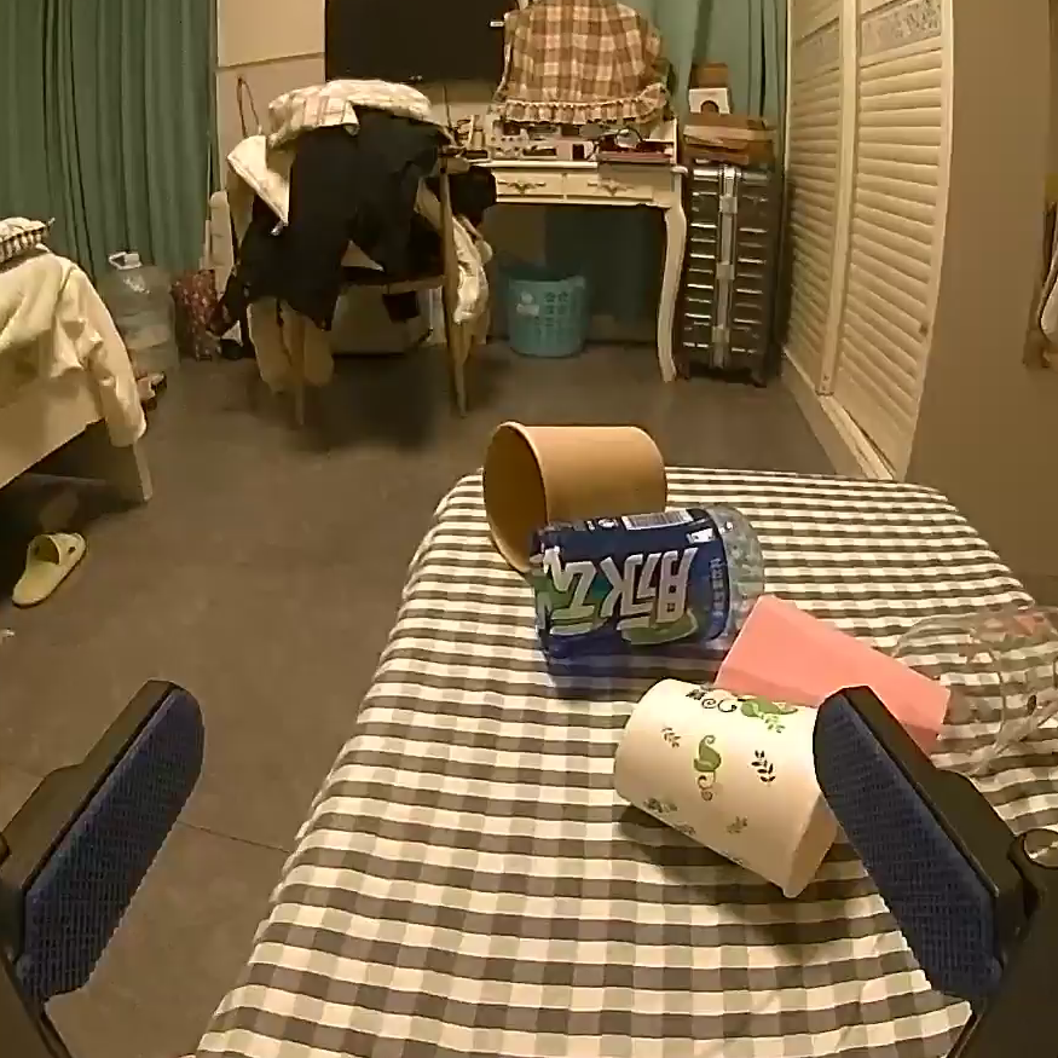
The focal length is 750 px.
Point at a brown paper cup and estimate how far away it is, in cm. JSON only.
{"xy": [572, 486], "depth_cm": 41.1}
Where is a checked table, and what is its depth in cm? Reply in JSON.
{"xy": [536, 982], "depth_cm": 20.6}
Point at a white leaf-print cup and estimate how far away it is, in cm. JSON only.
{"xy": [717, 782], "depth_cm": 22.8}
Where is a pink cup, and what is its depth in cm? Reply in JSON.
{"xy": [826, 662], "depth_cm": 27.1}
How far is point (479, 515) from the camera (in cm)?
50.9
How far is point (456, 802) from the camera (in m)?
0.283
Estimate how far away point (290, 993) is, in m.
0.197
